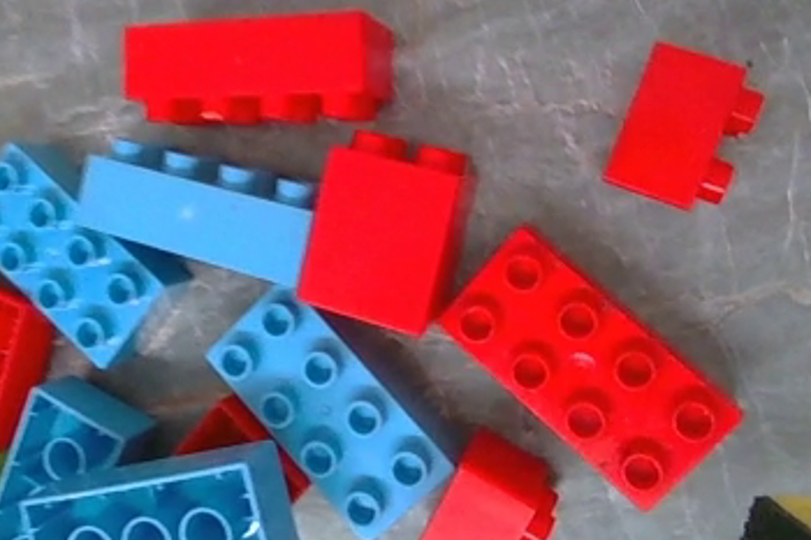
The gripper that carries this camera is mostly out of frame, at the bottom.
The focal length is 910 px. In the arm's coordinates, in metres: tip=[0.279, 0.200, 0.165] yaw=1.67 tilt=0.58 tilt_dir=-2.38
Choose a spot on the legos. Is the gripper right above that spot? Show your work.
Legos: at (323, 409)
Where the gripper would land: (493, 343)
Gap right in the picture ≈ -0.043 m
Gap up in the picture ≈ -0.019 m
Picture right, in the arm's axes = (cos(yaw), sin(yaw)) = (cos(1.67), sin(1.67)) = (-0.099, 0.995)
Picture up, in the arm's axes = (-sin(yaw), cos(yaw)) = (-0.995, -0.099)
Move = gap right * picture right + gap up * picture up = -0.043 * (-0.099, 0.995) + (-0.019) * (-0.995, -0.099) = (0.023, -0.041) m
Goal = tip + move = (0.279, 0.200) + (0.023, -0.041) = (0.302, 0.159) m
Distance to move = sqrt(0.023^2 + (-0.041)^2) = 0.047 m
Lined up (within 0.02 m)? 0.047 >= 0.02, so no
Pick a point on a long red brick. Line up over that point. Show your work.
Long red brick: at (258, 68)
Where the gripper would land: (493, 343)
Gap right in the picture ≈ -0.055 m
Gap up in the picture ≈ 0.066 m
Picture right, in the arm's axes = (cos(yaw), sin(yaw)) = (cos(1.67), sin(1.67)) = (-0.099, 0.995)
Picture up, in the arm's axes = (-sin(yaw), cos(yaw)) = (-0.995, -0.099)
Move = gap right * picture right + gap up * picture up = -0.055 * (-0.099, 0.995) + 0.066 * (-0.995, -0.099) = (-0.060, -0.061) m
Goal = tip + move = (0.279, 0.200) + (-0.060, -0.061) = (0.219, 0.139) m
Distance to move = sqrt((-0.060)^2 + (-0.061)^2) = 0.086 m
Lined up before moving (within 0.02 m)? 0.086 >= 0.02, so no
